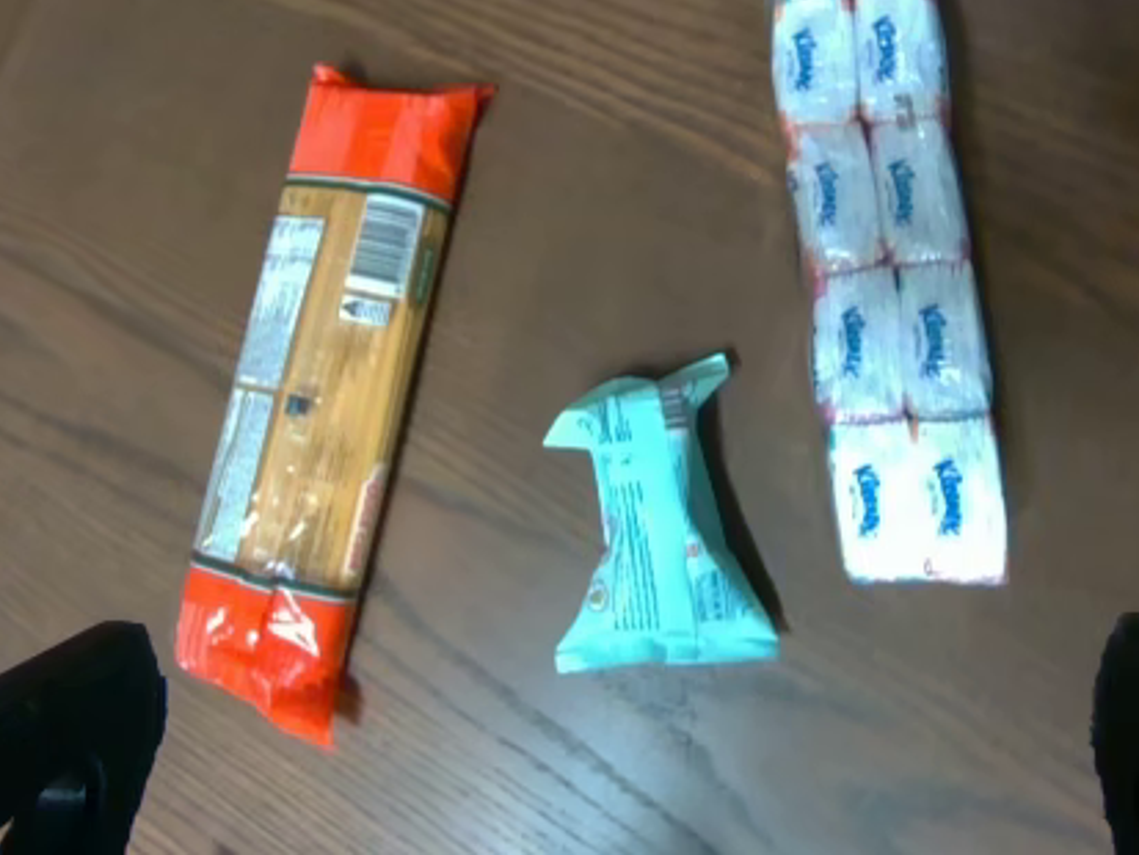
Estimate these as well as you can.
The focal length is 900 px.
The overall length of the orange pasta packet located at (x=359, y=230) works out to 10.9 in.
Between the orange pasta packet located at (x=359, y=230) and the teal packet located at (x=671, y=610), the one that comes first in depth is the teal packet.
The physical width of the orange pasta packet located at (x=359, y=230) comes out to 3.2 in.
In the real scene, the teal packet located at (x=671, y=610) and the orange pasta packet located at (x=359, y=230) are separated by 8.4 in, point to point.
